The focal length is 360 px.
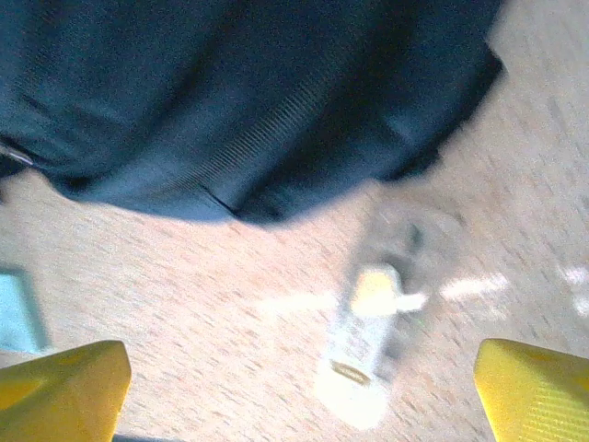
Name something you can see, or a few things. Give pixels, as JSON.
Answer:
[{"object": "small clear-white tube", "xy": [361, 354]}]

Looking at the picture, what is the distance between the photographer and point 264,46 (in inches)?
4.59

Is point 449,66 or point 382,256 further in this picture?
point 382,256

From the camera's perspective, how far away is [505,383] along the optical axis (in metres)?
0.081

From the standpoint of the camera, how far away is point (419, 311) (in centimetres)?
19.4

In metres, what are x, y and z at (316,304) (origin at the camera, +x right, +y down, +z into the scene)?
(0.012, 0.048, 0.217)

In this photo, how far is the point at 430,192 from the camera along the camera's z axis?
0.176 metres

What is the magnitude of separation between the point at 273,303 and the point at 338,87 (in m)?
0.146

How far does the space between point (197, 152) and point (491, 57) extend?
129 mm

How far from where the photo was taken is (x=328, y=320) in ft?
0.711

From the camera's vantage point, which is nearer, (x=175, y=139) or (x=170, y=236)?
(x=175, y=139)

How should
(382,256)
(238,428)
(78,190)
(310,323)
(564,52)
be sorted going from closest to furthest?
(564,52), (78,190), (382,256), (310,323), (238,428)

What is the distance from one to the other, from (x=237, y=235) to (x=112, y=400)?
0.465 ft

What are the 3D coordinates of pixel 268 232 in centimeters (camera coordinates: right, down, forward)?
(-1.6, 0.5, 21.5)

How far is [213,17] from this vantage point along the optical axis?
0.115 metres

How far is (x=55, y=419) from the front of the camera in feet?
0.221

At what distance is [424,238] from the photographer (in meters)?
0.182

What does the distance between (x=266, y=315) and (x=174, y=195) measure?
0.110 m
